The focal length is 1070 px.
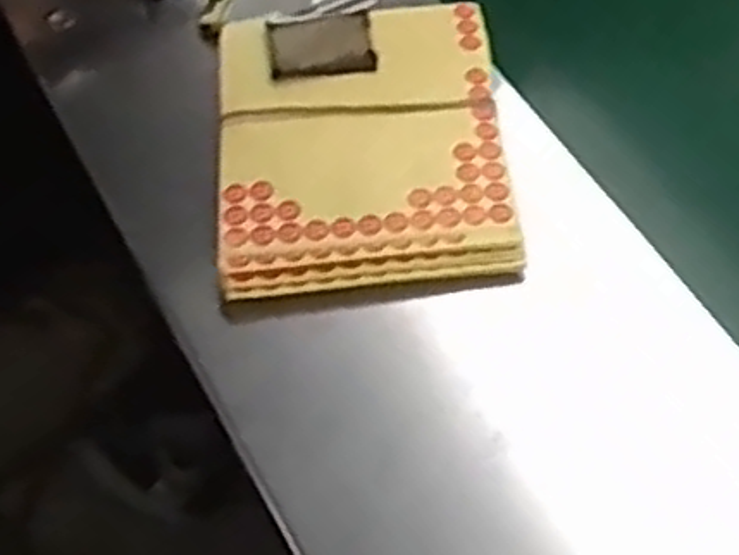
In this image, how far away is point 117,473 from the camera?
1131mm

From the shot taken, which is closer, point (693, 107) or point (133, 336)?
point (693, 107)

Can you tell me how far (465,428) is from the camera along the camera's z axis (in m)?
0.53

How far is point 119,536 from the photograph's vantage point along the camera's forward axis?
1171 millimetres

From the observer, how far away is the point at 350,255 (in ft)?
1.86

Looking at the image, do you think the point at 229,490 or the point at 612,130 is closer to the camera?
the point at 612,130

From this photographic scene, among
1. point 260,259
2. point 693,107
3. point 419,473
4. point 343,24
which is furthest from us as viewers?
point 693,107

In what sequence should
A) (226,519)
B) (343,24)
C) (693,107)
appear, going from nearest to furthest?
(343,24)
(693,107)
(226,519)

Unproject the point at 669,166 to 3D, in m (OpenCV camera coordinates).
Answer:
(0.237, -0.087, 0.827)

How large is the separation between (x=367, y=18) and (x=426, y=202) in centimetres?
13.6

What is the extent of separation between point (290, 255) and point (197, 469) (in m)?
0.64

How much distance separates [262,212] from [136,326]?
1.727 feet

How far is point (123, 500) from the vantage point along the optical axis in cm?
115.0

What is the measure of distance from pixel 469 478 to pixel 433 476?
0.02 m

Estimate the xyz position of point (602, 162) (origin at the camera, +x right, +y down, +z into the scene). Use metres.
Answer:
(0.187, -0.092, 0.849)

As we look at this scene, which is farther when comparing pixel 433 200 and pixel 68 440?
pixel 68 440

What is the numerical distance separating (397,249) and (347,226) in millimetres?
29

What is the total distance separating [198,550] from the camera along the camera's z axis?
1.21 m

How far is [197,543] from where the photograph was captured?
1201 mm

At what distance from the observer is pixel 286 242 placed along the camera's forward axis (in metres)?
0.57

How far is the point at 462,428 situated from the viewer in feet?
1.73

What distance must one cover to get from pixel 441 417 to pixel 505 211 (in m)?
0.12

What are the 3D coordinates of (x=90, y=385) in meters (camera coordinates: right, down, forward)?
(-0.281, 0.108, 1.139)
